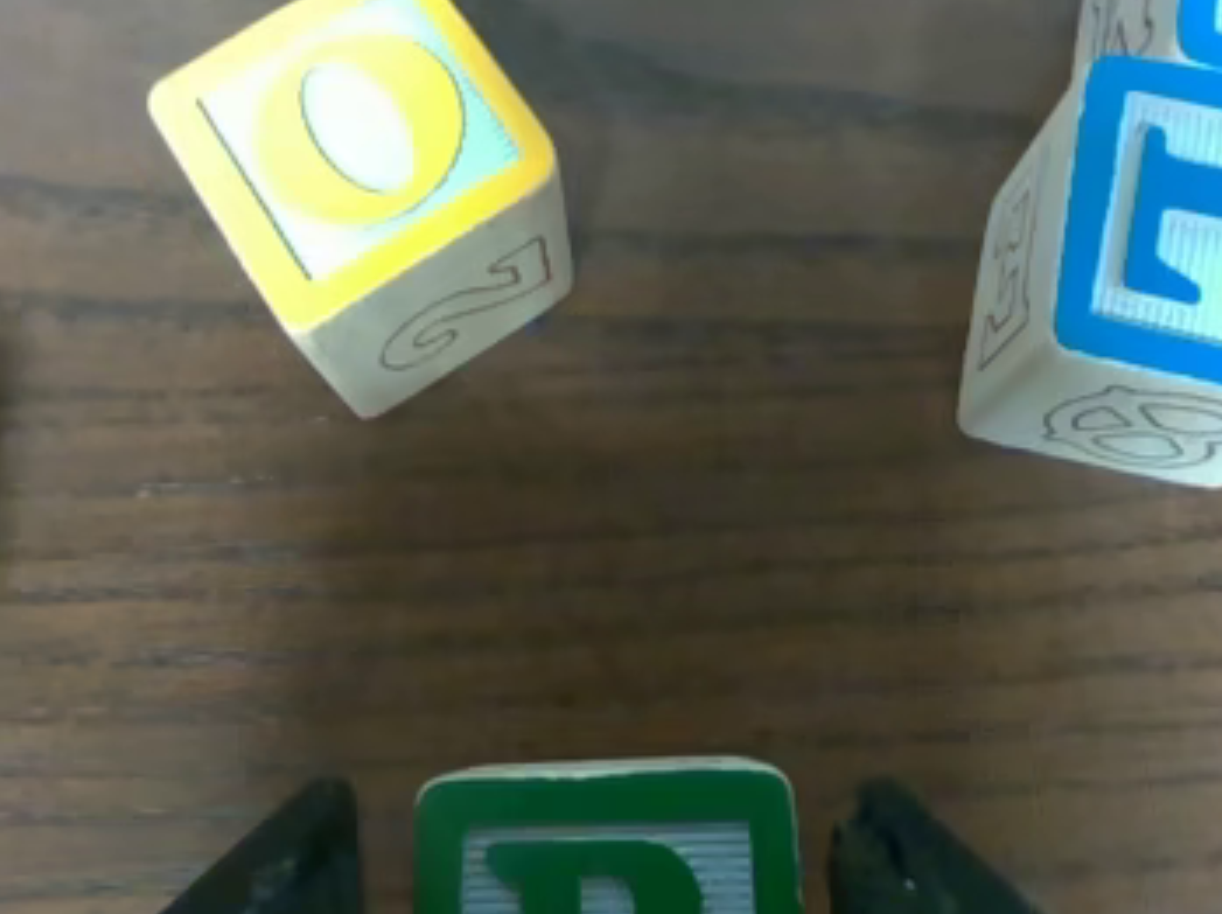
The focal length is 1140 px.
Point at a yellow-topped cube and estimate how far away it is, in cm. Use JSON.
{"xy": [351, 131], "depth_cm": 10.3}
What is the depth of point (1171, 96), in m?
0.102
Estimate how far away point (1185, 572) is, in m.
0.120
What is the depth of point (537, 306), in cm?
12.7
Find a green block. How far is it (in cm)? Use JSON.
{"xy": [607, 873], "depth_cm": 8.2}
